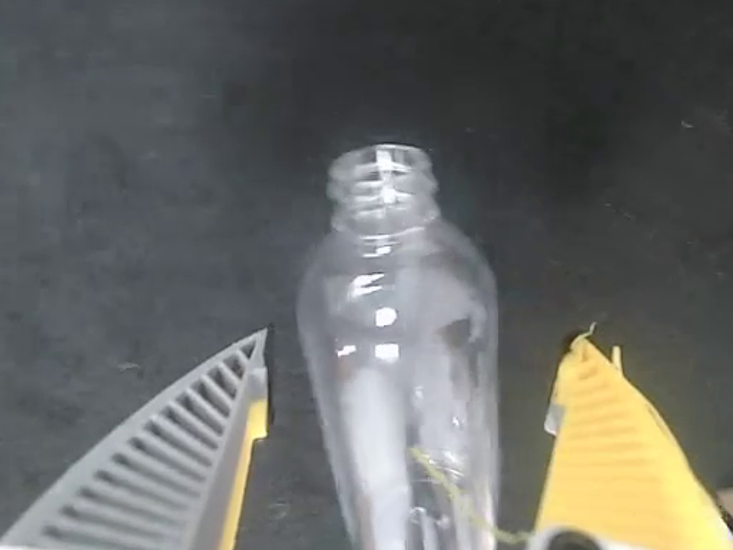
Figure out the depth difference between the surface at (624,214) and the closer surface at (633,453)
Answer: 5.7 centimetres
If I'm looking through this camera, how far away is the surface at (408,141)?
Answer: 13.7 centimetres
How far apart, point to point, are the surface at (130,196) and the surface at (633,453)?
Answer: 10.4 centimetres
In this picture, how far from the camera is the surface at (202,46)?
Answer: 12.1 centimetres
